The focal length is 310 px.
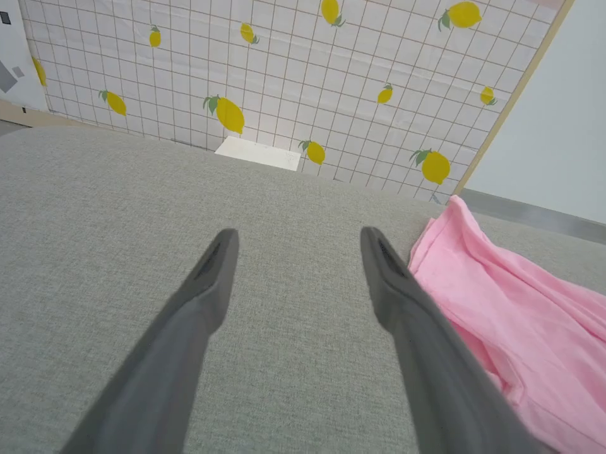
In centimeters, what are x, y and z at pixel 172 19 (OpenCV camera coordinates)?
(-29.0, -46.1, 65.5)

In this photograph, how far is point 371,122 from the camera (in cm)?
75.8

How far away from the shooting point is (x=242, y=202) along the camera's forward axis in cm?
29.8

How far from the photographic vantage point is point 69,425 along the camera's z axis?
0.144 meters

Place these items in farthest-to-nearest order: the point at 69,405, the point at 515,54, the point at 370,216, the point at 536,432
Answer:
the point at 515,54, the point at 370,216, the point at 536,432, the point at 69,405

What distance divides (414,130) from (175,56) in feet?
1.958

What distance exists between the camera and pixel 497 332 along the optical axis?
0.236m

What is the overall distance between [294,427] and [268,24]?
2.387ft

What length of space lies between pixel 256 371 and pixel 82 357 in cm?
9.7

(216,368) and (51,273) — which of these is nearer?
(216,368)

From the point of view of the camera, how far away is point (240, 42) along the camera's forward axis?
0.674m

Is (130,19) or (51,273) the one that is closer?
(51,273)

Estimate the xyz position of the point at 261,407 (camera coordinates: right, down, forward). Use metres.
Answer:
(-0.023, 0.096, 0.168)

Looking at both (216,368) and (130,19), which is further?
(130,19)

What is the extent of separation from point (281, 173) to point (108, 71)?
0.681 m

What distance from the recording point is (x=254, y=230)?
10.65 inches

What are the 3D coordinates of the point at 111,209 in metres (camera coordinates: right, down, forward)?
(-0.162, -0.015, 0.254)

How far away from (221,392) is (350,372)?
0.077 meters

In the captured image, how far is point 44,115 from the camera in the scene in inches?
32.55

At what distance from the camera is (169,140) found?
0.844 meters

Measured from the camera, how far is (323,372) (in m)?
0.189

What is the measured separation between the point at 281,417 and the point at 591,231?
1339 millimetres

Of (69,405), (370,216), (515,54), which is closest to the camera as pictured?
(69,405)
